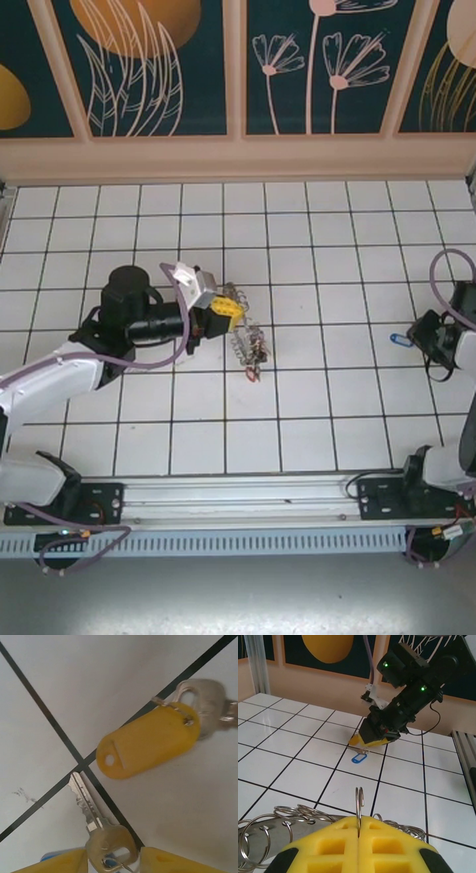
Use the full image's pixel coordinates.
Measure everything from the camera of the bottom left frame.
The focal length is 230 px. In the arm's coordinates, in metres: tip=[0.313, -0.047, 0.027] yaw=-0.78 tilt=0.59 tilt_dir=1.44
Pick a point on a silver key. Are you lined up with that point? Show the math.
Silver key: at (100, 828)
Going straight down, the gripper lands at: (125, 848)
Gap right in the image ~ -0.013 m
Gap up in the image ~ 0.009 m
Image right, in the arm's axes = (cos(yaw), sin(yaw)) = (cos(-0.78), sin(-0.78)) = (0.711, -0.703)
Image up, in the arm's axes = (-sin(yaw), cos(yaw)) = (0.703, 0.711)
Move = gap right * image right + gap up * image up = -0.013 * (0.711, -0.703) + 0.009 * (0.703, 0.711) = (-0.003, 0.016) m
Target = tip + move = (0.313, -0.047) + (-0.003, 0.016) = (0.310, -0.031) m
Distance to move = sqrt((-0.003)**2 + 0.016**2) = 0.016 m
Lined up (within 0.02 m)? 0.016 < 0.02, so yes
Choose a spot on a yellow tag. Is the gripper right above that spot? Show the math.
Yellow tag: at (149, 741)
Going straight down, the gripper lands at: (125, 848)
Gap right in the image ~ 0.012 m
Gap up in the image ~ 0.049 m
Image right, in the arm's axes = (cos(yaw), sin(yaw)) = (cos(-0.78), sin(-0.78)) = (0.711, -0.703)
Image up, in the arm's axes = (-sin(yaw), cos(yaw)) = (0.703, 0.711)
Move = gap right * image right + gap up * image up = 0.012 * (0.711, -0.703) + 0.049 * (0.703, 0.711) = (0.043, 0.026) m
Target = tip + move = (0.313, -0.047) + (0.043, 0.026) = (0.356, -0.021) m
Distance to move = sqrt(0.043**2 + 0.026**2) = 0.050 m
Lined up (within 0.02 m)? 0.050 >= 0.02, so no
